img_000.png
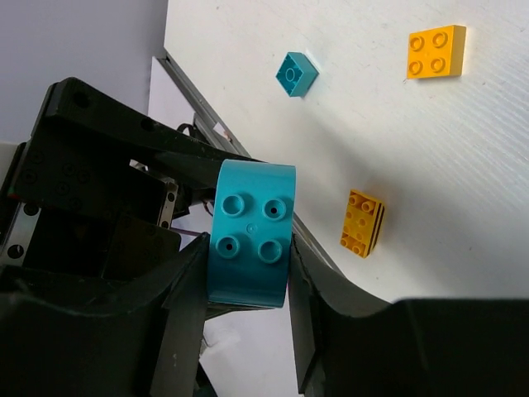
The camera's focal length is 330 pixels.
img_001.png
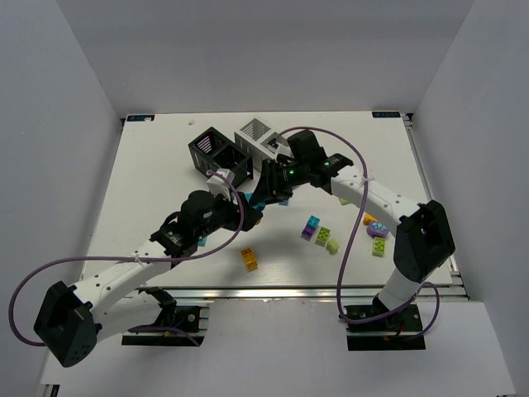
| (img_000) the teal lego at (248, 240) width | 3.2cm |
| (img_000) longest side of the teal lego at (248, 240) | 5.9cm |
